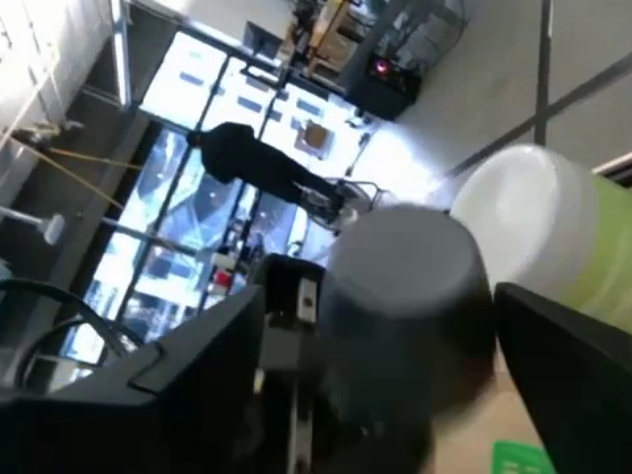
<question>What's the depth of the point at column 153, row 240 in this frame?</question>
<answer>470 cm</answer>
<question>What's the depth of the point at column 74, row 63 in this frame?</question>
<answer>464 cm</answer>
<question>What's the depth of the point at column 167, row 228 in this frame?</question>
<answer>474 cm</answer>
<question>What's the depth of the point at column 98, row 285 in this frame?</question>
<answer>461 cm</answer>
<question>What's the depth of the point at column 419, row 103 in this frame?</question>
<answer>370 cm</answer>
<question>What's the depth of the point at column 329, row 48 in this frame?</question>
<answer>401 cm</answer>
